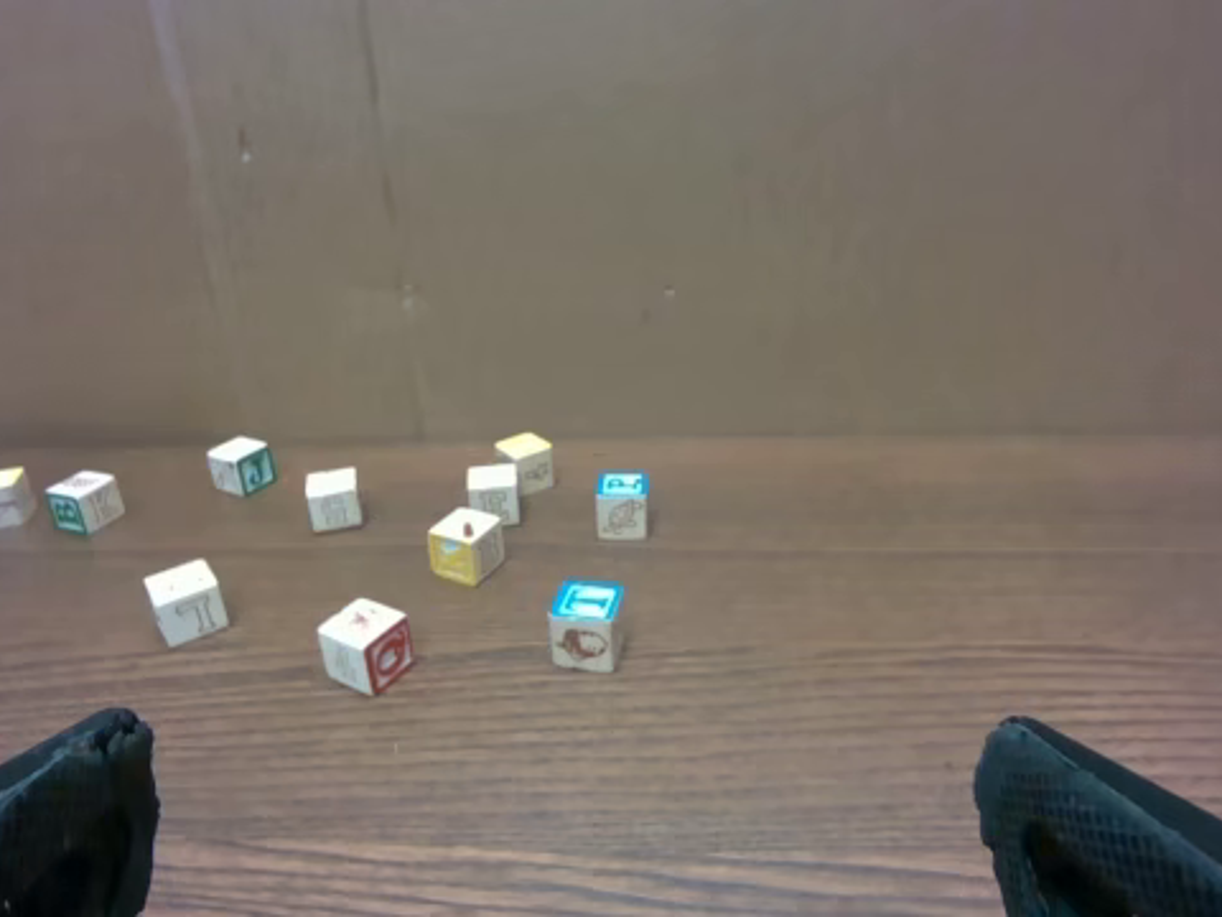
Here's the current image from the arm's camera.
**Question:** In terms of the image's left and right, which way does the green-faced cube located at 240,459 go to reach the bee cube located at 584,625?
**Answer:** Right.

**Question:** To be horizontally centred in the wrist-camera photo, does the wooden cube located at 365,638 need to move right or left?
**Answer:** Right.

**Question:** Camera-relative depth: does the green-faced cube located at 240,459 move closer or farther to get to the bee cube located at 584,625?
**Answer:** Closer.

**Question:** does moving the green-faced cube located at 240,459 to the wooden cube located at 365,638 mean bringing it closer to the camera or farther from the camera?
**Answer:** Closer.

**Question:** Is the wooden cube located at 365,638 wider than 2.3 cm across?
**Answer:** Yep.

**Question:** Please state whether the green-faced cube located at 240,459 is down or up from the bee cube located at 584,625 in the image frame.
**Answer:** Up.

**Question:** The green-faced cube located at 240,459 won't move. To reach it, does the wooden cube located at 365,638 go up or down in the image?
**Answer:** Up.

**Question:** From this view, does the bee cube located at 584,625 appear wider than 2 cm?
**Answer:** Yep.

